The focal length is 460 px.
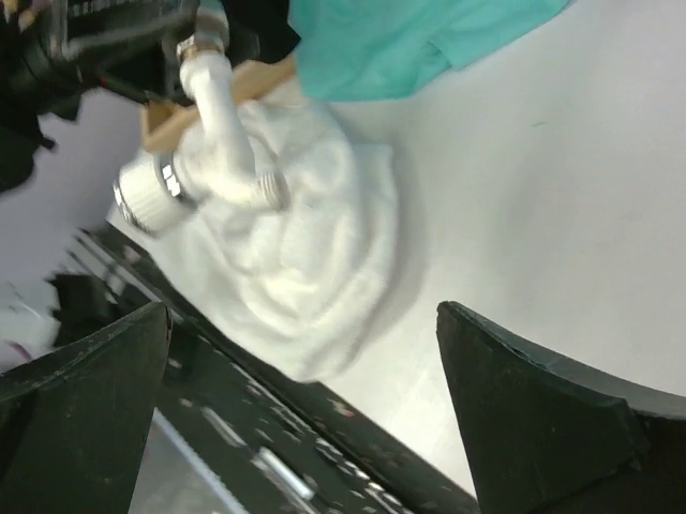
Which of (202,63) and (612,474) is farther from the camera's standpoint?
(202,63)

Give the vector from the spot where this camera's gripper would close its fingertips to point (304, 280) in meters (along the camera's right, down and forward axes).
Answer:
(-0.023, 0.004, 0.283)

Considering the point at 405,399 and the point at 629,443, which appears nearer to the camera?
the point at 629,443

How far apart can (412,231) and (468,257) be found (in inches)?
2.46

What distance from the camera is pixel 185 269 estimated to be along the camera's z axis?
0.595 m

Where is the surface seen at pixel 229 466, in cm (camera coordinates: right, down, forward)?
(-12.3, 22.8, 49.4)

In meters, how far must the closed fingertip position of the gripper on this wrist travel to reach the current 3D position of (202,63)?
0.153

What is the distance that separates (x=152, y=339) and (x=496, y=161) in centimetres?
37.6

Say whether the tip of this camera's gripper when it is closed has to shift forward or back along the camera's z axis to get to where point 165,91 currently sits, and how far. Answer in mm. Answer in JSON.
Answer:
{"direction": "forward", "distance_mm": 134}

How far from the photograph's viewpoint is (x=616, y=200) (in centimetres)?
37.4

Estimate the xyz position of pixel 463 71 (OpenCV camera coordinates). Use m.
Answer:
(0.119, -0.186, 0.472)

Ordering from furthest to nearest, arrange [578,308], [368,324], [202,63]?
[368,324] > [578,308] > [202,63]

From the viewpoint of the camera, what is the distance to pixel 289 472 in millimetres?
457

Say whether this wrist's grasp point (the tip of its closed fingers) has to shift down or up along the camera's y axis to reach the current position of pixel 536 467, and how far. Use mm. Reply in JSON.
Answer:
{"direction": "down", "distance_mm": 22}

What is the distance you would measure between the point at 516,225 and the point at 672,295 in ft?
0.392

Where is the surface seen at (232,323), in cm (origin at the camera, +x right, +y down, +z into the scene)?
(-12.6, 7.6, 51.5)

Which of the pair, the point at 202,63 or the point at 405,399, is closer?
the point at 202,63

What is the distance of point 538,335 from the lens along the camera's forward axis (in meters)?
0.377

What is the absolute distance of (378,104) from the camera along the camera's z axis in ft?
1.698

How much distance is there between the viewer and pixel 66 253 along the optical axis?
0.806m

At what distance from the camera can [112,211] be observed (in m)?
0.756

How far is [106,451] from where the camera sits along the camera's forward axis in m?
0.098

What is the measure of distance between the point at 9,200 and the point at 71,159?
11.8 cm

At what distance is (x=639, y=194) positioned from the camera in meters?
0.367

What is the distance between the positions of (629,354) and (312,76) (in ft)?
1.406

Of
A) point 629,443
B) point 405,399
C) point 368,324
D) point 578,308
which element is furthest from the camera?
point 368,324

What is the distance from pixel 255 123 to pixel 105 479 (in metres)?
0.524
